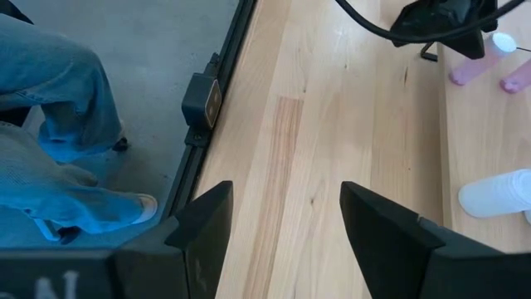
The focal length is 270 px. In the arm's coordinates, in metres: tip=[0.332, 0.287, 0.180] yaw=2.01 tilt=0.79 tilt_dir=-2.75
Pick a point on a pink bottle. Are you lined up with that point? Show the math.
Pink bottle: at (500, 44)
Where the gripper would land if lowered straight down: (265, 243)
Error right in the image ≈ 0.235 m
Error up in the image ≈ 0.182 m
Image right, in the arm's axes = (cos(yaw), sin(yaw)) = (cos(2.01), sin(2.01)) = (-0.425, 0.905)
Image up, in the arm's axes = (-sin(yaw), cos(yaw)) = (-0.905, -0.425)
Move = error right × image right + error up × image up = 0.235 × (-0.425, 0.905) + 0.182 × (-0.905, -0.425) = (-0.265, 0.135) m
Goal = tip + move = (0.332, 0.287) + (-0.265, 0.135) = (0.067, 0.422) m
Distance to move = √((-0.265)² + 0.135²) = 0.297 m
Lined up (within 0.02 m)? 0.297 ≥ 0.02, so no
